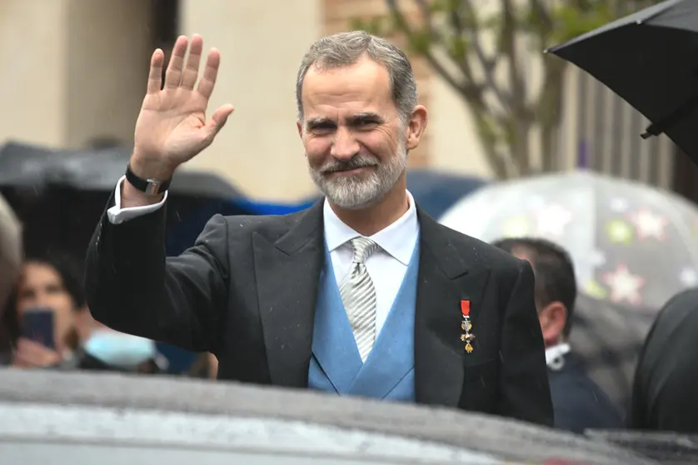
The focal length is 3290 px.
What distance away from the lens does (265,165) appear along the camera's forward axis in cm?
3594

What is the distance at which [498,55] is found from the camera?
82.6 ft

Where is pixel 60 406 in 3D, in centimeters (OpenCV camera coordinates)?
(-44, 27, 503)

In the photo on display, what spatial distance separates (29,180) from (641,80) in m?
10.6

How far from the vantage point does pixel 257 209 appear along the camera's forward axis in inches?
758

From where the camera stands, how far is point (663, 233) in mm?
17969

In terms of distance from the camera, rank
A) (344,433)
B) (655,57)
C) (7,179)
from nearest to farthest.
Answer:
(344,433), (655,57), (7,179)

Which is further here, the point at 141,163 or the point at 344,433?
the point at 141,163

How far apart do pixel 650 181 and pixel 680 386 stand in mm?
20976

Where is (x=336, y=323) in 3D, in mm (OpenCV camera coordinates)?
(-28, 213, 7687)

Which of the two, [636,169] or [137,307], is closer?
[137,307]

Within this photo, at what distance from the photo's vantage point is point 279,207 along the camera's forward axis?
19703 mm

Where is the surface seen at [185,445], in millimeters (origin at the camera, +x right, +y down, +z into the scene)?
(-243, 315, 4875)

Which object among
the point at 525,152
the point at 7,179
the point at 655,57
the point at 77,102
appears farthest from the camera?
the point at 77,102

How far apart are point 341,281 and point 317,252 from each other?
0.10 meters

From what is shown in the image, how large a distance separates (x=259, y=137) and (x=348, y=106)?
28.3 metres

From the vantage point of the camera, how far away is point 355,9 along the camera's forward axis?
33687 millimetres

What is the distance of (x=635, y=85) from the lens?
389 inches

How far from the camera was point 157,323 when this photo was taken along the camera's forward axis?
738cm

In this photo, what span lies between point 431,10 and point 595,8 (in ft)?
6.86

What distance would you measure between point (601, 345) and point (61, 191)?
23.8 feet

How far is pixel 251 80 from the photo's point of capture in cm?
3578

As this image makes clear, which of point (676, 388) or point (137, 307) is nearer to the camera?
point (137, 307)
